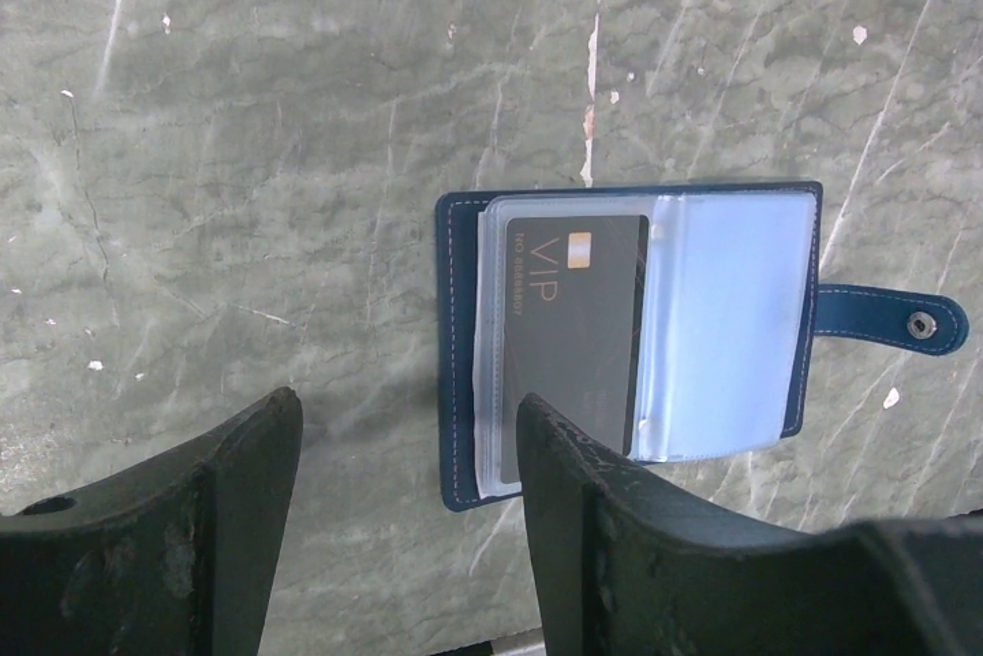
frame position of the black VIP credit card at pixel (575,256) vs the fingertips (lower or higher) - Higher.
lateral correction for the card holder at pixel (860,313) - Right.
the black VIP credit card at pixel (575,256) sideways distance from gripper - Right: 51 mm.
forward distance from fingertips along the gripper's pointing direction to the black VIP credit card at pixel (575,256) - 55 mm.
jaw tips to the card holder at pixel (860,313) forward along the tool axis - 70 mm.
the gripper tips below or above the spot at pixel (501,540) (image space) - Above.
